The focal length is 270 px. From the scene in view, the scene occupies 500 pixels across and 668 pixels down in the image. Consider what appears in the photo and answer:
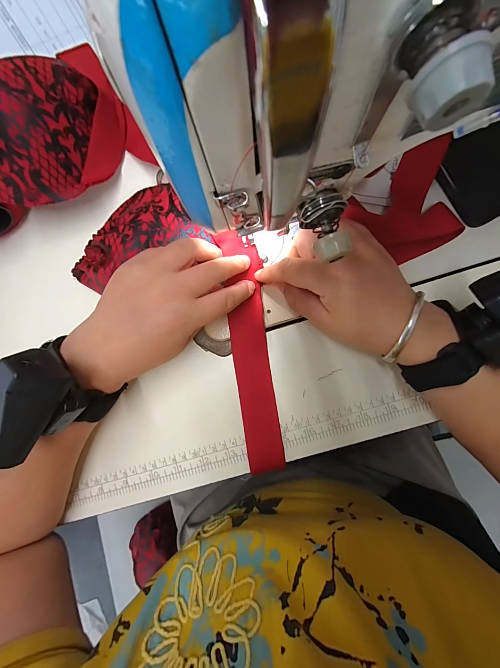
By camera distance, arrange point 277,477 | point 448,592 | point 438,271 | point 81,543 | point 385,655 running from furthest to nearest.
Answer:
point 81,543
point 277,477
point 438,271
point 448,592
point 385,655

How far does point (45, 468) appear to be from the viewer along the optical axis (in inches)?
8.34

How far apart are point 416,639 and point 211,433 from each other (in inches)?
7.36

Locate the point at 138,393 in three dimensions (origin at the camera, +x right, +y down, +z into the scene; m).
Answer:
(-0.106, 0.057, 0.261)

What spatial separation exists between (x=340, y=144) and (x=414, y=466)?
0.408 metres

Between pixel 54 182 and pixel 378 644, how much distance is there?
0.399m

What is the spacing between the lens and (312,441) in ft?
0.825

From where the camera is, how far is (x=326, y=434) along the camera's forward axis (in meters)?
0.251

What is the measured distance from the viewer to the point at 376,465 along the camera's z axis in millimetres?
363

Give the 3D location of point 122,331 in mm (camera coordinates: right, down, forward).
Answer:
(-92, -2, 198)

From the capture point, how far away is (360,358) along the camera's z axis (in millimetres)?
249

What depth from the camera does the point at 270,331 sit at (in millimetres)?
257

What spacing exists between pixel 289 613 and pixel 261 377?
0.529 ft

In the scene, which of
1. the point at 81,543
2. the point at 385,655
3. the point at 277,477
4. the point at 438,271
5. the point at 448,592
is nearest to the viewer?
the point at 385,655

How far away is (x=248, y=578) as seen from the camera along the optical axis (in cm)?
20.7

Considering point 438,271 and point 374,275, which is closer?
point 374,275

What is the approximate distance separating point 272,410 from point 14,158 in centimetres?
29.4

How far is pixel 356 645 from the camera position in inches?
6.36

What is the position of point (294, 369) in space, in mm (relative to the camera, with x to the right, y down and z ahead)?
(41, 33, 254)

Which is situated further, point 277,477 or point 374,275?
point 277,477

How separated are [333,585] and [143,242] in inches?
11.51

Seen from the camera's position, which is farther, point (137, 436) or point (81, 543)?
point (81, 543)

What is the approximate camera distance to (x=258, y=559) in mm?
217
